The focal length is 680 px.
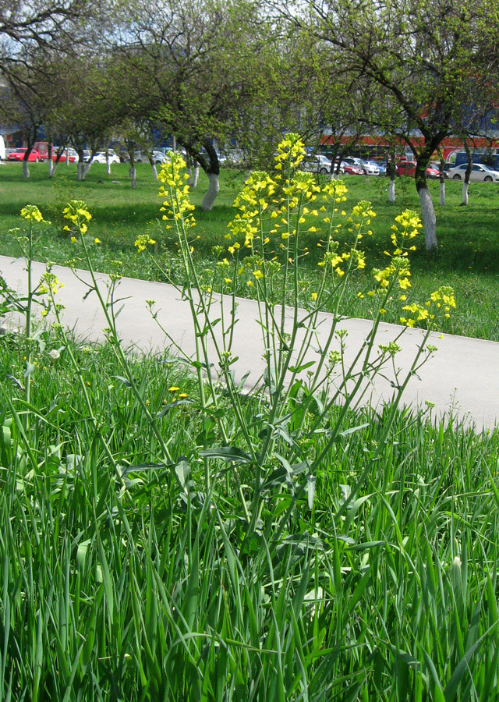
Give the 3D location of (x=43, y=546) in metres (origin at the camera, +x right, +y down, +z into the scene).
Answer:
(-0.51, 0.48, 1.68)

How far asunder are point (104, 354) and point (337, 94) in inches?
415

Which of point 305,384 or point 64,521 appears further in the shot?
point 305,384

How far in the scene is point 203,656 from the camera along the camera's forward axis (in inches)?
54.7

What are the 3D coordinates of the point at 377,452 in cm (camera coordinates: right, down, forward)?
(40, 31, 211)

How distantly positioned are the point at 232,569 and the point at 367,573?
0.35m

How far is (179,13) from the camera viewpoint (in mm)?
22312

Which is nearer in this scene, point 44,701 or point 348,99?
point 44,701

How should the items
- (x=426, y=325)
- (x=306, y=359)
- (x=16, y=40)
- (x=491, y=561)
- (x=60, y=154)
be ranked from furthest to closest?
1. (x=60, y=154)
2. (x=16, y=40)
3. (x=426, y=325)
4. (x=306, y=359)
5. (x=491, y=561)

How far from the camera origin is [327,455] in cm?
261

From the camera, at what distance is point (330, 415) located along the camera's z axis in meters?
2.99

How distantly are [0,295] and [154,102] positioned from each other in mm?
18503

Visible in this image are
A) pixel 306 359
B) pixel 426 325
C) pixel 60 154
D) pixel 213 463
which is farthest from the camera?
pixel 60 154

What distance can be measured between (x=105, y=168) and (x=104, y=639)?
2138 inches

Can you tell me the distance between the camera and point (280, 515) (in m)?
2.40

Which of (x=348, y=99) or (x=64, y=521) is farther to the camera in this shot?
(x=348, y=99)

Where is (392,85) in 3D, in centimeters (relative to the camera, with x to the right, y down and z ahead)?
(281, -522, 1346)

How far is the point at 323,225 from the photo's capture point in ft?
61.9

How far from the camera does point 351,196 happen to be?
31.9m

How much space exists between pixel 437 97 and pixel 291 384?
12.4 meters

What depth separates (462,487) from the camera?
2.61m

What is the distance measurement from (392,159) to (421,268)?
291 cm

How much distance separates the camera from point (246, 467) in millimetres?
2607
